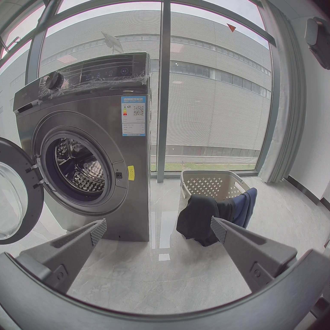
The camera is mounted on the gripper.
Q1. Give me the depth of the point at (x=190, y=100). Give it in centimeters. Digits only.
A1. 97.0

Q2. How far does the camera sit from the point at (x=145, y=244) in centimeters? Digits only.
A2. 56.3

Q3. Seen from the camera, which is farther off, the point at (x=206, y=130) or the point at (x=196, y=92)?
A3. point at (x=206, y=130)

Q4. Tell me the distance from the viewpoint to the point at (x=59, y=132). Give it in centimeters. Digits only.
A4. 27.1

